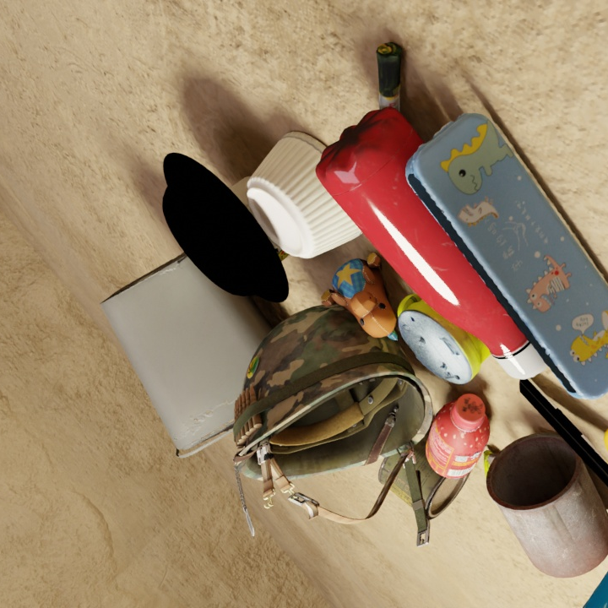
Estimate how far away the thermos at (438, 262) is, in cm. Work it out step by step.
Opposite edges: (345, 128), (541, 373)
True span parallel to the image plane ≈ 23.2 cm
Apparent span = sqrt((541 - 345)^2 + (373 - 128)^2) = 314 px
Focal length ≈ 770 px
Distance = focal length * true span / apparent span = 770 * 23.2 / 314 = 56.9 cm
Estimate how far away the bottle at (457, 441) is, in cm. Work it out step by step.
Opposite edges: (472, 393), (444, 477)
True span parallel to the image plane ≈ 9.2 cm
Apparent span = sqrt((472 - 444)^2 + (477 - 393)^2) = 89 px
Distance = focal length * true span / apparent span = 770 * 9.2 / 89 = 79.6 cm
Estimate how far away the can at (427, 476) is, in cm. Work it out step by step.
Opposite edges: (393, 455), (447, 508)
True span parallel to the image plane ≈ 8.9 cm
Apparent span = sqrt((447 - 393)^2 + (508 - 455)^2) = 76 px
Distance = focal length * true span / apparent span = 770 * 8.9 / 76 = 90.2 cm
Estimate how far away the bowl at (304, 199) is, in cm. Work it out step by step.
Opposite edges: (282, 137), (330, 251)
True span parallel to the image plane ≈ 11.3 cm
Apparent span = sqrt((330 - 282)^2 + (251 - 137)^2) = 124 px
Distance = focal length * true span / apparent span = 770 * 11.3 / 124 = 70.2 cm
